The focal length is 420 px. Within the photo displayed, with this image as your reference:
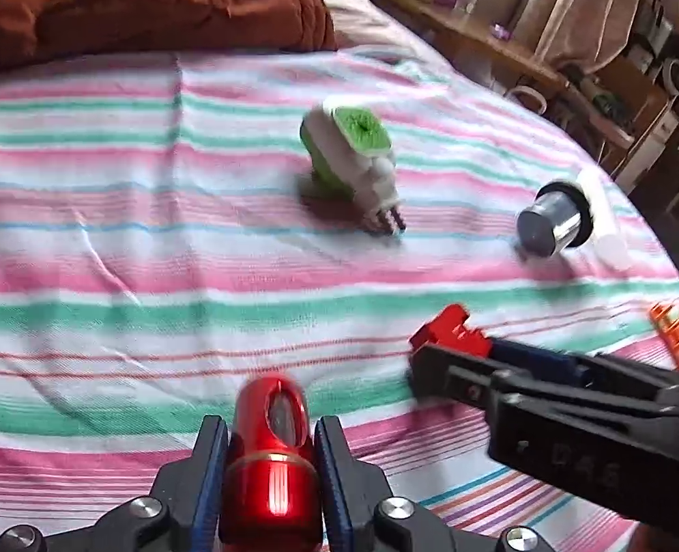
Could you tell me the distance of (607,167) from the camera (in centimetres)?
171.3

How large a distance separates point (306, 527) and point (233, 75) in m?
0.332

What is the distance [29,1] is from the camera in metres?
0.226

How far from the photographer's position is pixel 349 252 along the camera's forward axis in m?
0.227

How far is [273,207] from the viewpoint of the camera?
0.229 metres

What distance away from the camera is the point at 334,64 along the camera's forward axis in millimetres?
389

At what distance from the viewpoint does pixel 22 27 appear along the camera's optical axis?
22.5 centimetres

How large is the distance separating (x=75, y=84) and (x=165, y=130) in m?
0.101

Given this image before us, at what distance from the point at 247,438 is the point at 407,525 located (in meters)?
0.053

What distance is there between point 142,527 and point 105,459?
0.227 feet

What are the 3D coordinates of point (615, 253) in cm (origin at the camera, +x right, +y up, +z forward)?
(28.6, 3.0, 36.5)

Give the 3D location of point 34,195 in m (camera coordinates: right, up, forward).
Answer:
(-0.153, 0.046, 0.171)

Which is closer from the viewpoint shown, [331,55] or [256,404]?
[256,404]

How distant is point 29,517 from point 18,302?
3.48 inches

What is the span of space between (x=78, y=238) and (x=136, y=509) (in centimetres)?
14.6

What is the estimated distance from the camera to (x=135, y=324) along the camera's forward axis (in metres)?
0.152

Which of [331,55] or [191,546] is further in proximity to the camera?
[331,55]

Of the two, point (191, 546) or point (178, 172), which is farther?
point (178, 172)

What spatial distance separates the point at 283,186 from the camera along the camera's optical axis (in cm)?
24.4

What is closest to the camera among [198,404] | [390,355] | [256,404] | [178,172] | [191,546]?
[191,546]

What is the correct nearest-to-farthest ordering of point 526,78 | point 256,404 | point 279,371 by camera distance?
point 256,404
point 279,371
point 526,78

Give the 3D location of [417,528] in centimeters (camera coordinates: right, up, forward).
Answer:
(1.7, -4.7, 6.9)

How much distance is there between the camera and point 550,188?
31.4 cm
